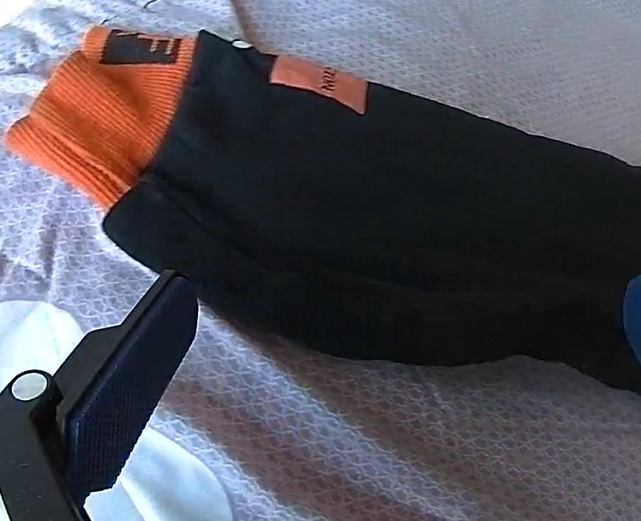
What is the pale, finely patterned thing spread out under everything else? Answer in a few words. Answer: A patterned cloth, like a bedsheet
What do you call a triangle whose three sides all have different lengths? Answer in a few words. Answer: A scalene triangle
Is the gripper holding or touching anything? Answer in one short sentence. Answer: The gripper doesn't appear to be holding anything, though its visible finger is close to the edge of the black fabric.
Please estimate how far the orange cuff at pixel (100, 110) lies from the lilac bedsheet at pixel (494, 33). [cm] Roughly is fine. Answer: 22
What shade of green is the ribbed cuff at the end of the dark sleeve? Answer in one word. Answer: Orange
